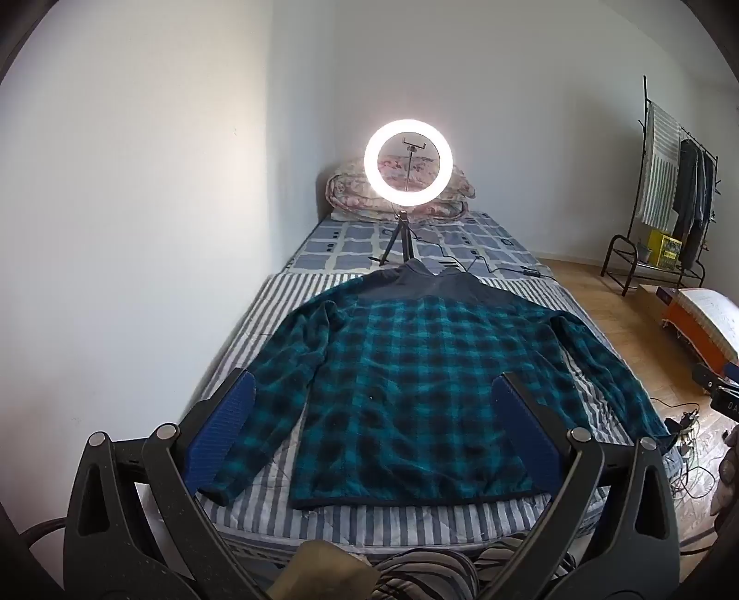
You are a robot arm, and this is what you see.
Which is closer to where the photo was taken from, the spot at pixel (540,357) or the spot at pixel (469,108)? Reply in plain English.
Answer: Should be the spot at pixel (540,357).
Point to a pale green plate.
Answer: I don't see the pale green plate anywhere in the frame.
